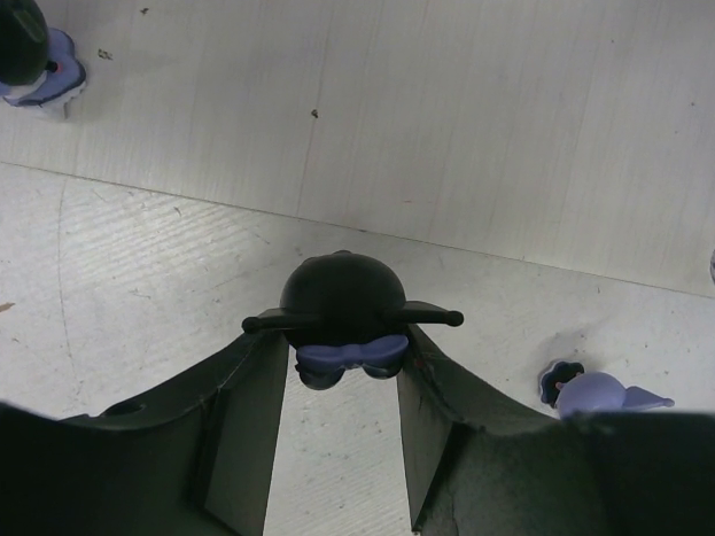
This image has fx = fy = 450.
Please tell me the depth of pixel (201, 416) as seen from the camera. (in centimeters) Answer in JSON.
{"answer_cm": 7.1}
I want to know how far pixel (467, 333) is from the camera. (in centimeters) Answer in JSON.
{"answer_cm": 26.4}
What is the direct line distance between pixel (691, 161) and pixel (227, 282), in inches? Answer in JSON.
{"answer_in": 9.0}
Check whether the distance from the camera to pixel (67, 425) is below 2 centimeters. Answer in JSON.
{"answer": false}
